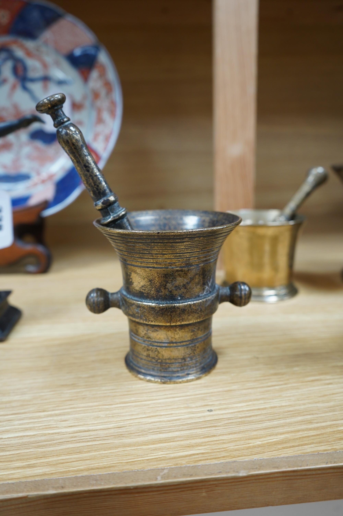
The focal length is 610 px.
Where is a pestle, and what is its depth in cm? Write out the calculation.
Pixel: (85, 163)
Endpoints: (47, 97), (122, 228)
Apparent size = sqrt((122 - 47)^2 + (228 - 97)^2) = 151 px
Actual size ≈ 12.5 cm
Depth = focal length * actual size / apparent size = 610 * 12.5 / 151 = 50.5 cm
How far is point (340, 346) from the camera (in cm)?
57.9
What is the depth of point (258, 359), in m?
0.558
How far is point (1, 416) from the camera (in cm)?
48.1
